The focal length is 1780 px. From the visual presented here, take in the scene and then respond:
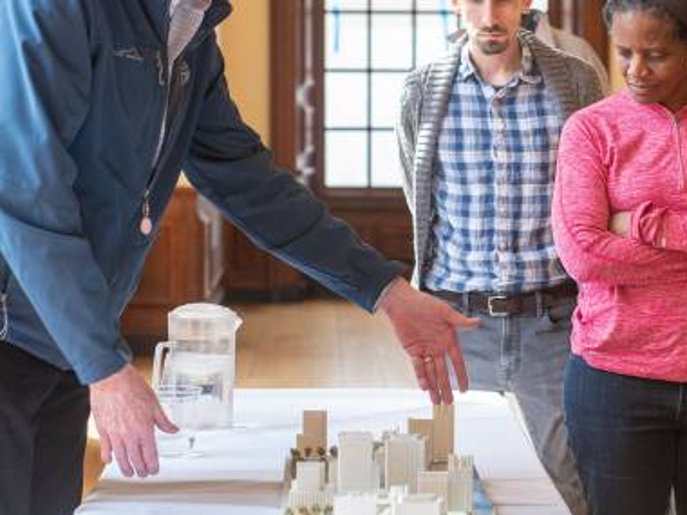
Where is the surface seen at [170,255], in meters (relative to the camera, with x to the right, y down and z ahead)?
(-0.87, -0.01, 9.05)

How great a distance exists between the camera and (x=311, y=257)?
298 centimetres

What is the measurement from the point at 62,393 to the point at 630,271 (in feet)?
3.24

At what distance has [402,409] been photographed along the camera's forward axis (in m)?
3.09

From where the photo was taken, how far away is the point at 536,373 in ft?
11.9

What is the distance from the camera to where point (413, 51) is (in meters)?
11.8

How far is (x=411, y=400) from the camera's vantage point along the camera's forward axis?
3182 millimetres

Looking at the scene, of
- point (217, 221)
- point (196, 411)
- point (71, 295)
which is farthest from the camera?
point (217, 221)

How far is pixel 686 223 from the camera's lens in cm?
300

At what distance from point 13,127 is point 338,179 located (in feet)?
31.2

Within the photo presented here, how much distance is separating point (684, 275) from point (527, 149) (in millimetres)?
702

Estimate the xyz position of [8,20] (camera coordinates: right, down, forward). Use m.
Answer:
(-0.46, -0.32, 2.46)

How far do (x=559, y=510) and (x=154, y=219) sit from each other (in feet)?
2.58

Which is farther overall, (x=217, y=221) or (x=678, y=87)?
(x=217, y=221)

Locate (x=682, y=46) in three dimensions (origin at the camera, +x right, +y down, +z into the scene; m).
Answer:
(0.59, -0.37, 3.08)

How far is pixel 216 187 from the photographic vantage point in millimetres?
3040

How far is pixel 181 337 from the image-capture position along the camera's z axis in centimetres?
300

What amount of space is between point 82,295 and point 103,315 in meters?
0.04

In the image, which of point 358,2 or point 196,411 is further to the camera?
point 358,2

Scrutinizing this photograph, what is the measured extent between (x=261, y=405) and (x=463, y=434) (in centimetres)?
44

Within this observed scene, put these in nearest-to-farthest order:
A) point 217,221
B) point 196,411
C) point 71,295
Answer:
point 71,295 < point 196,411 < point 217,221

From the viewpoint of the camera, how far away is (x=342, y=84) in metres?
11.9
